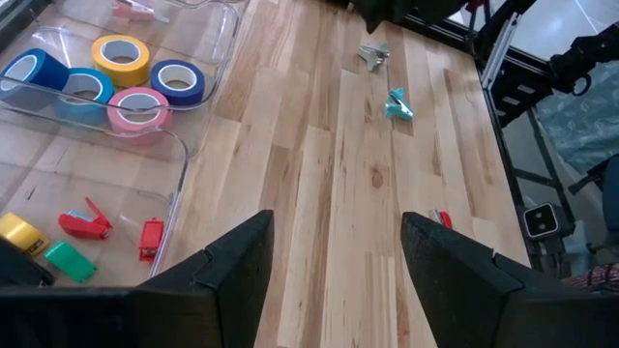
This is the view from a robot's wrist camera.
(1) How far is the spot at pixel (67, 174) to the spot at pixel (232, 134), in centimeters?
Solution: 17.9 centimeters.
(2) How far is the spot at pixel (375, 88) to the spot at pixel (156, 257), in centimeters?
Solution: 42.7 centimeters.
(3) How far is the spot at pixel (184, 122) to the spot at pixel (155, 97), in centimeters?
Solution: 4.4 centimeters.
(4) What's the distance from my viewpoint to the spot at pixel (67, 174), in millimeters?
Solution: 314 millimeters.
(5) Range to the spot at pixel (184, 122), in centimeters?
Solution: 38.7 centimeters.
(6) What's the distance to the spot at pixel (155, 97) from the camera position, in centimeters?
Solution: 35.8 centimeters.
